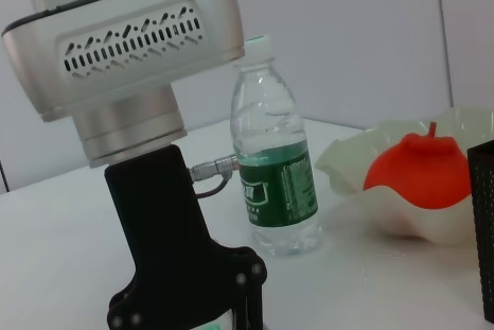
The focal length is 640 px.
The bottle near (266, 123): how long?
Roughly 17.4 cm.

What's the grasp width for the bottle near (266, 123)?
roughly 5.6 cm

